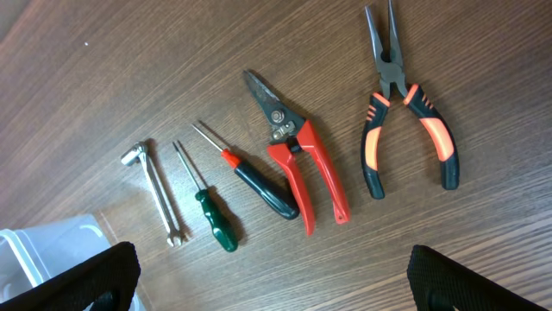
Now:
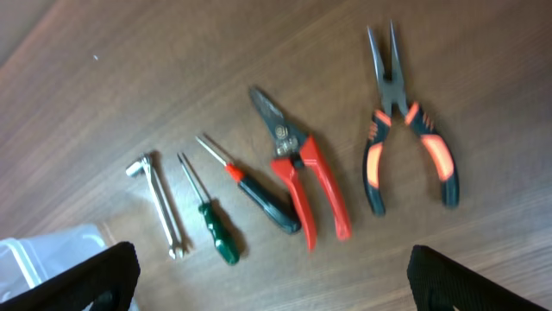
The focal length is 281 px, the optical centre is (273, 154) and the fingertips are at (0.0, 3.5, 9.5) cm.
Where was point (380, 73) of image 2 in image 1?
[378, 53]
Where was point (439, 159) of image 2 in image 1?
[438, 141]
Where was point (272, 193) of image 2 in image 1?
[269, 179]
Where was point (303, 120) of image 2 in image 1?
[299, 103]
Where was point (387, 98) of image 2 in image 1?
[386, 79]
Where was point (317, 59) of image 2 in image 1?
[313, 39]
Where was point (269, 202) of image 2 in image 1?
[266, 188]
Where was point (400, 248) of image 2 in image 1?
[399, 231]
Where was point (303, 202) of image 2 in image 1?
[300, 187]
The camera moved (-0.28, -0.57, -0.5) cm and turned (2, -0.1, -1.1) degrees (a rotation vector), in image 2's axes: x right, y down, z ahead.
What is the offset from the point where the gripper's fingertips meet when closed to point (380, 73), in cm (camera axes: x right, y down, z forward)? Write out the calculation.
Match in image 1: (378, 53)
Lens distortion: small
With the camera's turn undone = (378, 53) rotated by (-2, 0.1, 1.1) degrees = (379, 66)
Shift in y = 66 - 73 = -7 px, too small to triangulate
Estimated depth ~ 24.1 cm
Right of the camera = (x - centre x) * depth / focal length = (380 - 273) * 24.1 / 281 = 9.2 cm
Down from the camera = (y - centre y) * depth / focal length = (73 - 154) * 24.1 / 281 = -6.9 cm
From the fingertips = (right, down, depth) - fingertips = (9.2, -6.9, 24.1) - (0.0, 3.5, 9.5) = (9.2, -10.4, 14.6) cm
Would closing now pinch that exact spot? no
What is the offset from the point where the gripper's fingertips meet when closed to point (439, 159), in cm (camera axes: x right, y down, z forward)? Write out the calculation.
Match in image 1: (438, 141)
Lens distortion: small
With the camera's turn undone = (438, 141) rotated by (-2, 0.1, 1.1) degrees = (439, 154)
Shift in y = 154 - 159 = -5 px, too small to triangulate
Estimated depth ~ 22.7 cm
Right of the camera = (x - centre x) * depth / focal length = (439 - 273) * 22.7 / 281 = 13.4 cm
Down from the camera = (y - centre y) * depth / focal length = (159 - 154) * 22.7 / 281 = 0.4 cm
From the fingertips = (right, down, depth) - fingertips = (13.4, 0.4, 22.7) - (0.0, 3.5, 9.5) = (13.4, -3.1, 13.2) cm
Would closing now pinch that exact spot? no
